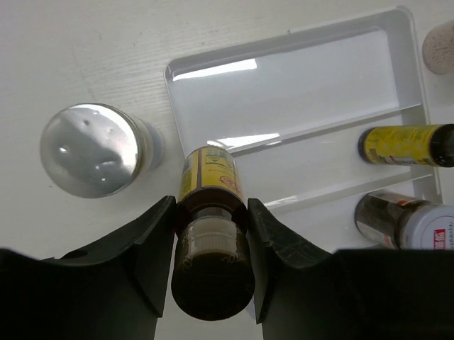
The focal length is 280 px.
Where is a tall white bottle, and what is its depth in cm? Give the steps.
Location: (92, 149)
Edges: (70, 105), (126, 187)
Apparent size = sqrt((126 - 70)**2 + (187 - 105)**2) = 99 px
Physical size ~ 5.7 cm
Depth = focal length * physical size / apparent size = 280 * 5.7 / 99 = 16.1 cm
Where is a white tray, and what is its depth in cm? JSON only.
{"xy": [298, 106], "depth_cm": 32.0}
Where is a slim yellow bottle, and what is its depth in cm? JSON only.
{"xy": [208, 173], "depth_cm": 15.0}
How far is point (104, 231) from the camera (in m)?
0.317
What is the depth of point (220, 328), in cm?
34.6
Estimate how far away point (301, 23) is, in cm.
31.4
